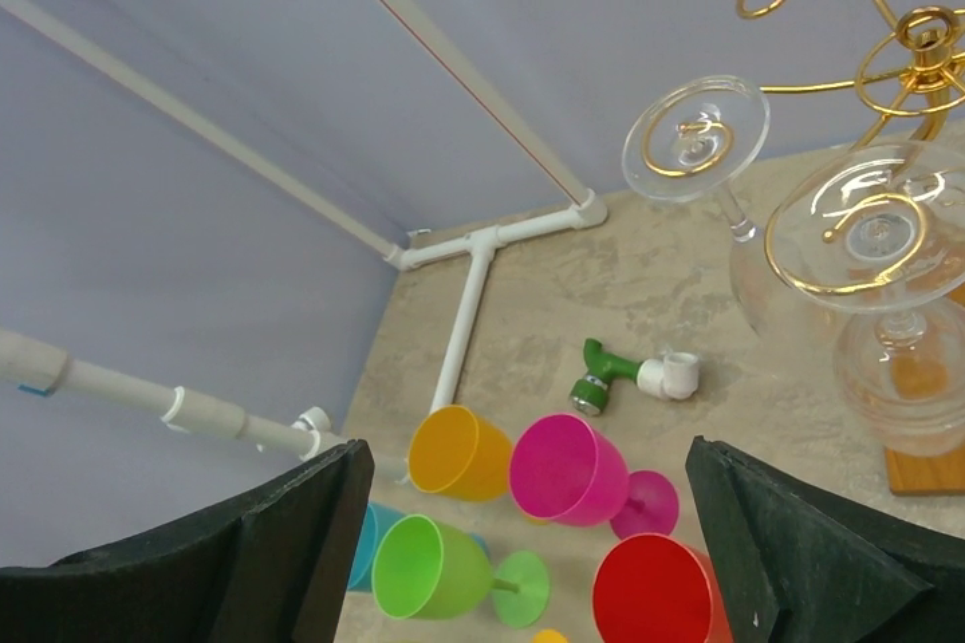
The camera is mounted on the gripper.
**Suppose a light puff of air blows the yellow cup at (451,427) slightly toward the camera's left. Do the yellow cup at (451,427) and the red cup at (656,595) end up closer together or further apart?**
Further apart

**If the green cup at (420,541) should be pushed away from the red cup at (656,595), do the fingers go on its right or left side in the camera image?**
Right

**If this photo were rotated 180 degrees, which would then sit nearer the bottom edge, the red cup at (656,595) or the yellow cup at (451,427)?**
The yellow cup

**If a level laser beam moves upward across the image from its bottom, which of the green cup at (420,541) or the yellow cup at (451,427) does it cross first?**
The green cup

